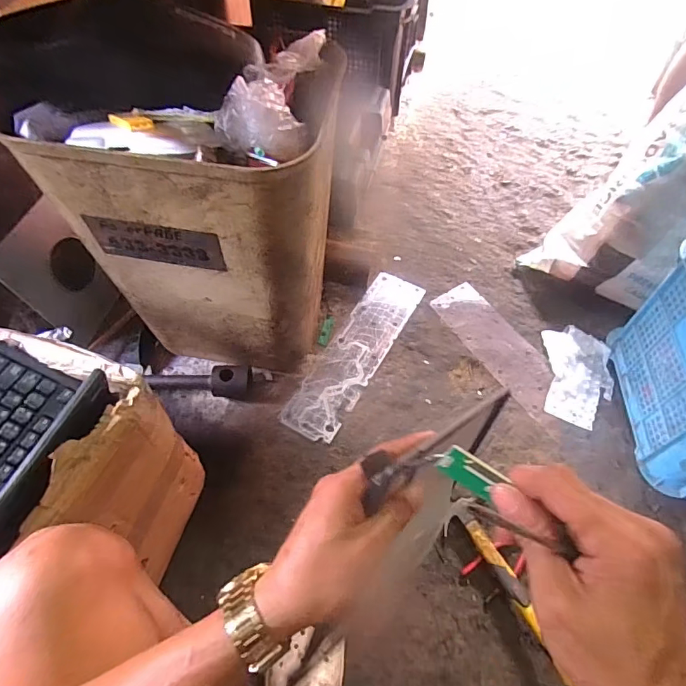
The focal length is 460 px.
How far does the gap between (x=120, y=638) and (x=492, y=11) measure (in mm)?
2082

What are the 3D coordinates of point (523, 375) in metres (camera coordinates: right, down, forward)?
(0.363, 0.066, 0.927)

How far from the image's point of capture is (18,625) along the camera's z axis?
31.3 centimetres

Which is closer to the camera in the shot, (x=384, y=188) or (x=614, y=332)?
(x=614, y=332)

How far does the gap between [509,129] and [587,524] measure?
4.416 ft

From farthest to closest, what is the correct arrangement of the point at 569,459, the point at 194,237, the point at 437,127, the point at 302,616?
the point at 437,127 → the point at 569,459 → the point at 194,237 → the point at 302,616

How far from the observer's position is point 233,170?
0.464m

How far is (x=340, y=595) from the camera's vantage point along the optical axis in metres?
0.290

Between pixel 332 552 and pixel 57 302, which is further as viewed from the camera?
pixel 57 302

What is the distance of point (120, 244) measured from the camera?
0.607 metres

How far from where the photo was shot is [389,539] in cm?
31.0

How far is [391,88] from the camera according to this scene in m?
1.190

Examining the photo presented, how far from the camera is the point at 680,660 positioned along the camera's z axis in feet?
0.694

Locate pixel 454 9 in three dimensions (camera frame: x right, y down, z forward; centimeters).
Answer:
(41.0, -122.8, 169.8)

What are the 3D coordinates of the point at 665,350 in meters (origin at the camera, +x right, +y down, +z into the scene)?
(0.548, 0.012, 0.783)

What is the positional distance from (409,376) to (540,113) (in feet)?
3.166

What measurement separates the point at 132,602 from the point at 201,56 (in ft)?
1.824

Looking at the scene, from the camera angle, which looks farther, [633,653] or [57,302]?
[57,302]

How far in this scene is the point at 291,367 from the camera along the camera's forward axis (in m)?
0.871

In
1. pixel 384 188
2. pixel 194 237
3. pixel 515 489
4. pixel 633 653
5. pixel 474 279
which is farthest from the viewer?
pixel 384 188

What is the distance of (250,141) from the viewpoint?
49.8 cm

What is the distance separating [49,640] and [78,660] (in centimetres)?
2.6

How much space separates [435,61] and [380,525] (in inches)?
62.45
